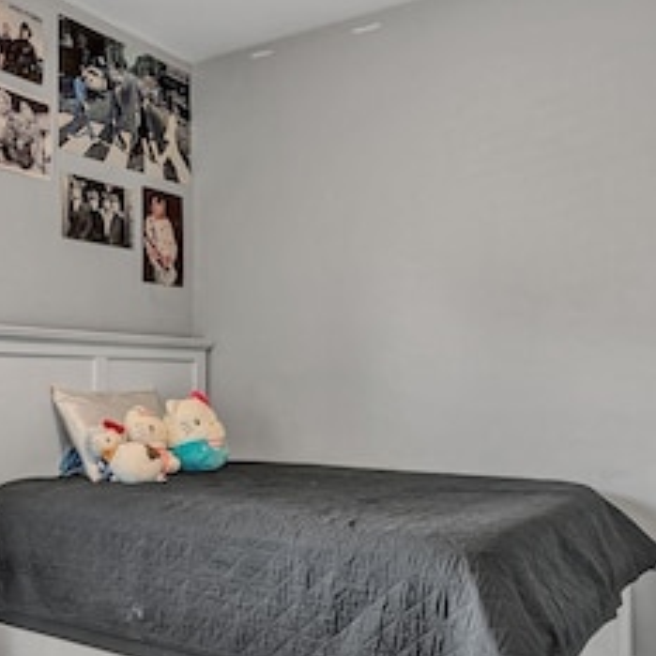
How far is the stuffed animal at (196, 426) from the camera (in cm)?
305.3
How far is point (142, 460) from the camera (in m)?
2.76
